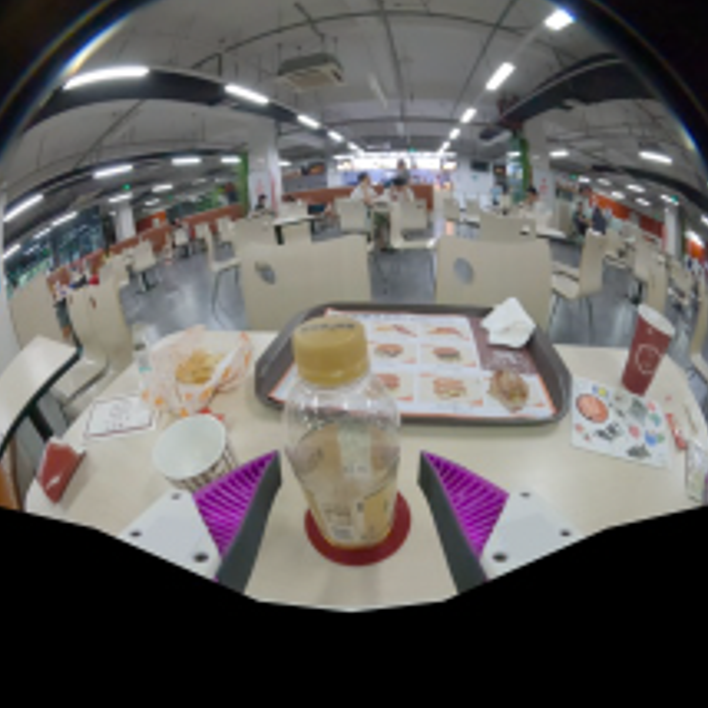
Judging from the image, how far is the white bowl @ column 186, row 451 from the brown tray @ column 527, row 398? Report lengths in centimeters. No need to be exact. Digits only.

39

Going by depth from the camera, is the white bowl @ column 186, row 451 the nearer one relative to the brown tray @ column 527, row 398? Yes or no?

yes

I'm trying to figure out if the spot at pixel column 342, row 521 or the red round coaster @ column 358, row 557 is closer to the camera. Which?

spot at pixel column 342, row 521

Please identify which of the pale table @ column 544, row 478 and the food basket @ column 200, row 372 is nearest the camera.

pale table

What's the distance to the spot at pixel column 286, row 534 from the camera position? Report lengths in centimeters. No need to be exact. Digits only.

21

